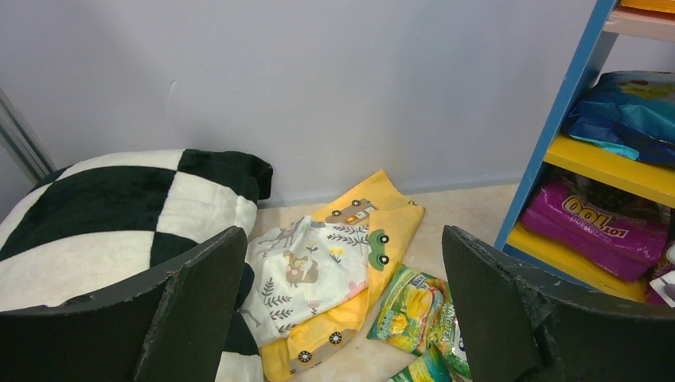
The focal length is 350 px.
### You're trying to reach the yellow cloth at (321,334). Move left or right? Use a full sentence.
Aligning the TCP with the yellow cloth at (321,334) requires a shift to the left.

### Must the end effector translate rightward to align with the purple candy bag at (619,240)? Answer yes or no.
yes

### how far forward along the gripper's axis is the purple candy bag at (619,240) relative to the finger tips
Use a full sentence.
For the fingertips to be even with the purple candy bag at (619,240), the arm must advance 11.5 cm.

### Given the gripper's current pointing direction, how far ahead of the fingertips is the yellow cloth at (321,334)? Use a full sentence.
Counting only the direction the gripper points, the yellow cloth at (321,334) is ahead of the jaw tips by 7.7 cm.

